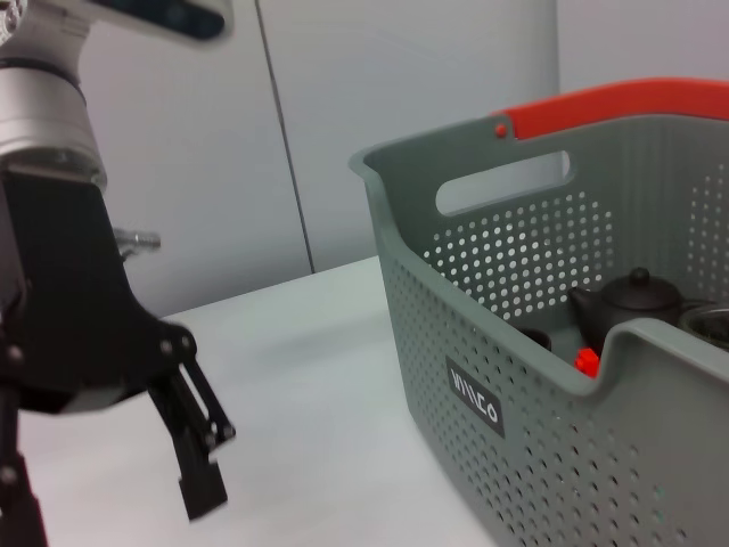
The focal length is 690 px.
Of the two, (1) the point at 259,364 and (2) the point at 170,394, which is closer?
(2) the point at 170,394

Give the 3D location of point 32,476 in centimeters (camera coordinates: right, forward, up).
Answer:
(-24.9, 51.2, -14.6)

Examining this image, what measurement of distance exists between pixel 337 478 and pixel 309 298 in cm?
28.7

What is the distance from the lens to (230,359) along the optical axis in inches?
24.58

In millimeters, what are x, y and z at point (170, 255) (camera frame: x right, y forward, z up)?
(-225, 775, 25)

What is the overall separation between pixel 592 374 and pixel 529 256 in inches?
3.89

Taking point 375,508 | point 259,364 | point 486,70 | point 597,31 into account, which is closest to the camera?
point 375,508

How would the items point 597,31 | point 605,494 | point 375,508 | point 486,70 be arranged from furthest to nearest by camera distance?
point 486,70, point 597,31, point 375,508, point 605,494

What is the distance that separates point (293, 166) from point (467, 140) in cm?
33.8

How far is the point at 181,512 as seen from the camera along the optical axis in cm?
44.9

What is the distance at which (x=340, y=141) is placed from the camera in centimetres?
78.7

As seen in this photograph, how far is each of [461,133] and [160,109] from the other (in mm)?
372

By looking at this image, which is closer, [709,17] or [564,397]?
[564,397]

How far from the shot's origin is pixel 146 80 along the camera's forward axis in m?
0.699

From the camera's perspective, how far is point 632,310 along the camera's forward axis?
498mm

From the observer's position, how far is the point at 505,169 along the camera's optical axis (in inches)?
34.05

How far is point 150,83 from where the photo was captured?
70.2 cm

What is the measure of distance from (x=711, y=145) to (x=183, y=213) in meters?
0.525

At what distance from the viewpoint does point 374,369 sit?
56.8 cm

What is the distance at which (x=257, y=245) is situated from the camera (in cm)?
80.3

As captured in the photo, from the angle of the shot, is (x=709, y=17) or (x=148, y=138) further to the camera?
(x=148, y=138)

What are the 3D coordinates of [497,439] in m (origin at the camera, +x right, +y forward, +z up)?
(0.060, 0.328, -0.076)

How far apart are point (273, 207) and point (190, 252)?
106 millimetres
